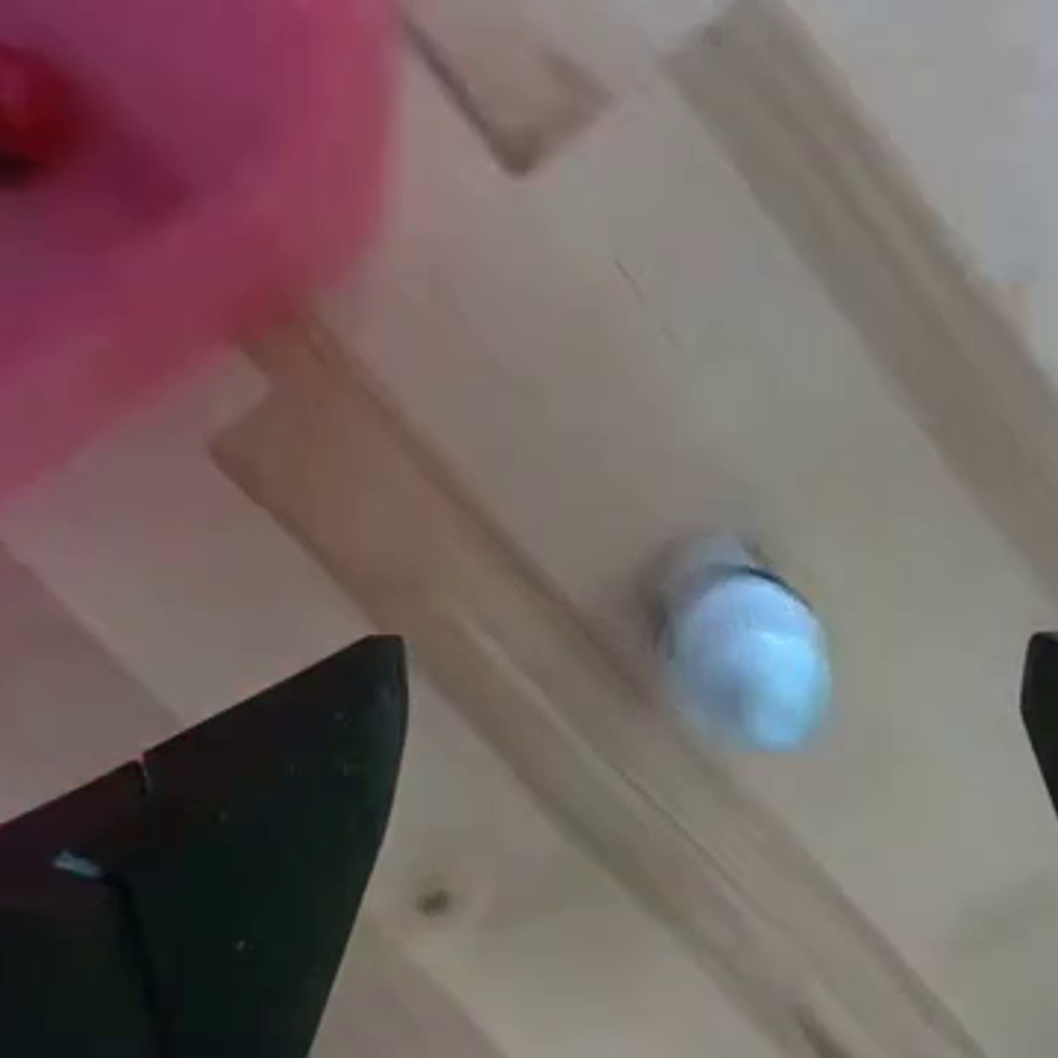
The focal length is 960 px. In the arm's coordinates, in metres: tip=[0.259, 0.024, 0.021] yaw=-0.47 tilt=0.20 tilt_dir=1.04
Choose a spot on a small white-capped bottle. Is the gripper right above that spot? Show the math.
Small white-capped bottle: pixel (745, 636)
Going straight down, the gripper lands at: (745, 694)
Gap right in the picture ≈ -0.001 m
Gap up in the picture ≈ 0.008 m
Picture right, in the arm's axes = (cos(yaw), sin(yaw)) = (cos(-0.47), sin(-0.47)) = (0.892, -0.453)
Picture up, in the arm's axes = (-sin(yaw), cos(yaw)) = (0.453, 0.892)
Move = gap right * picture right + gap up * picture up = -0.001 * (0.892, -0.453) + 0.008 * (0.453, 0.892) = (0.003, 0.008) m
Target = tip + move = (0.259, 0.024) + (0.003, 0.008) = (0.262, 0.032) m
Distance to move = sqrt(0.003^2 + 0.008^2) = 0.009 m
Lined up (within 0.02 m)? 0.009 < 0.02, so yes
